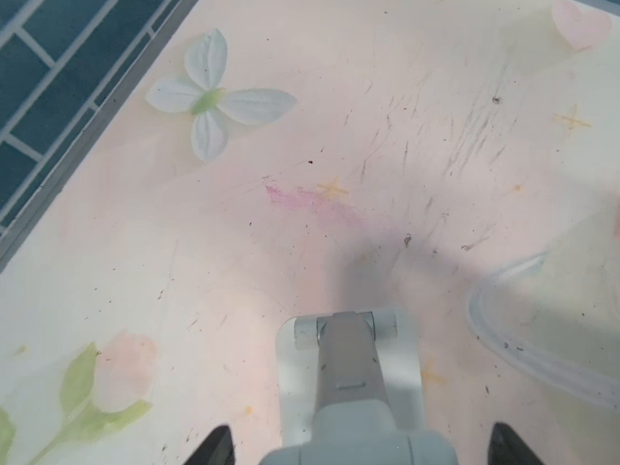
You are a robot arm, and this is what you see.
1. Estimate the camera's range to the spot at (x=84, y=115). In m, please. Answer in a sentence.
Relative to the camera, the spot at (x=84, y=115) sits at a depth of 0.37 meters.
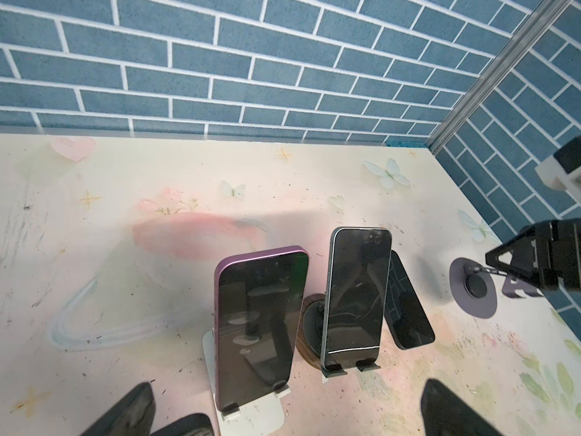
2. Estimate the camera's range to the spot at (x=151, y=218). In m, please. Answer in a sentence.
Relative to the camera, the spot at (x=151, y=218) sits at a depth of 0.36 meters.
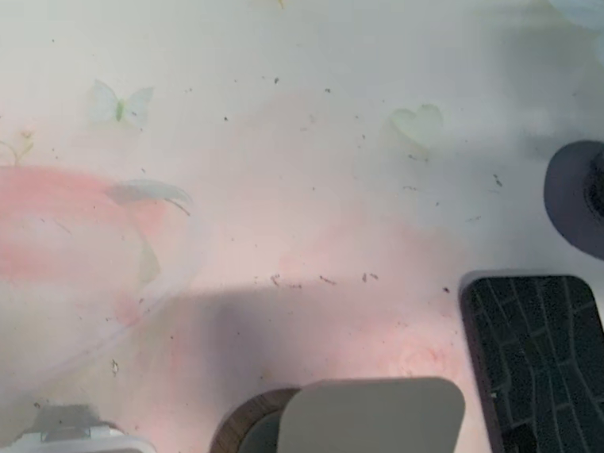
3. Estimate the camera's range to the spot at (x=185, y=39). In m, please. Answer in a sentence.
Relative to the camera, the spot at (x=185, y=39) sits at a depth of 0.39 meters.
